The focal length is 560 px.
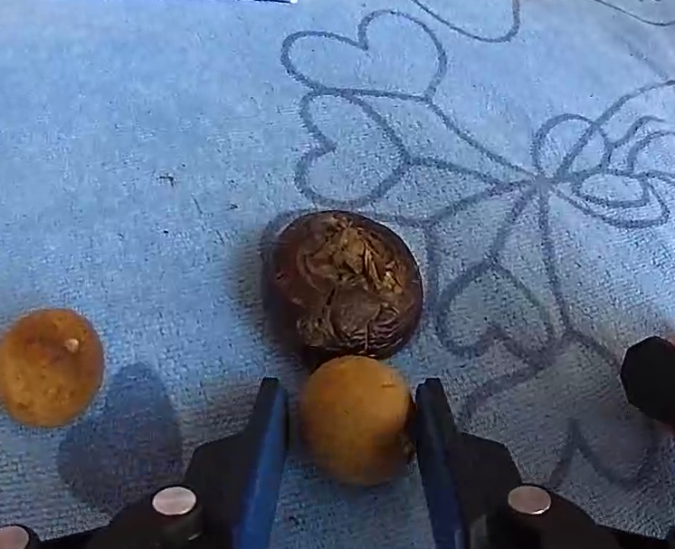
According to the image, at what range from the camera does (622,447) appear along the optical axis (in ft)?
0.443

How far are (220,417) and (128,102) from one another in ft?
0.388

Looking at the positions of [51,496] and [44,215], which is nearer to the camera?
[51,496]

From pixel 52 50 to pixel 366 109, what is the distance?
5.14 inches

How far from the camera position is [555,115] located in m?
0.219

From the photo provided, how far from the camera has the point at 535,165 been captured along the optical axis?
0.197 meters

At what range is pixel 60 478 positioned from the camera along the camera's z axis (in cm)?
11.0

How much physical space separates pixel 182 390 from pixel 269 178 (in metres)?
0.073

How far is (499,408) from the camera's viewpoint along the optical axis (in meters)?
0.138

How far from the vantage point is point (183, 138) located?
0.575ft

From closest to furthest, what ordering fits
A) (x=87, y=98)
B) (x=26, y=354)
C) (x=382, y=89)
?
(x=26, y=354) < (x=87, y=98) < (x=382, y=89)

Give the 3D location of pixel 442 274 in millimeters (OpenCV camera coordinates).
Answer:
(30, 0, 160)

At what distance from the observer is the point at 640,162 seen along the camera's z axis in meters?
0.211

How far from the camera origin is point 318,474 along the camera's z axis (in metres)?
0.122

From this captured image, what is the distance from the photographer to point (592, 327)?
157 millimetres

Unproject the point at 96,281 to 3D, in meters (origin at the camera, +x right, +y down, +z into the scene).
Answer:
(-0.065, 0.002, 0.141)

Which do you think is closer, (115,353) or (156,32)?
(115,353)

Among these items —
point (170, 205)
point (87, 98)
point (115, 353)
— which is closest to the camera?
point (115, 353)

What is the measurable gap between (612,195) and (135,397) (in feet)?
0.587

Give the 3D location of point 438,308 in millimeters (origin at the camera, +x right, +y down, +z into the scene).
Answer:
(28, 9, 153)

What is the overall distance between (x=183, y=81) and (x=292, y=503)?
150 millimetres

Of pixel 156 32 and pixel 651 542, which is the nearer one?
pixel 651 542

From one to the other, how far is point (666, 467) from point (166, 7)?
25.7cm
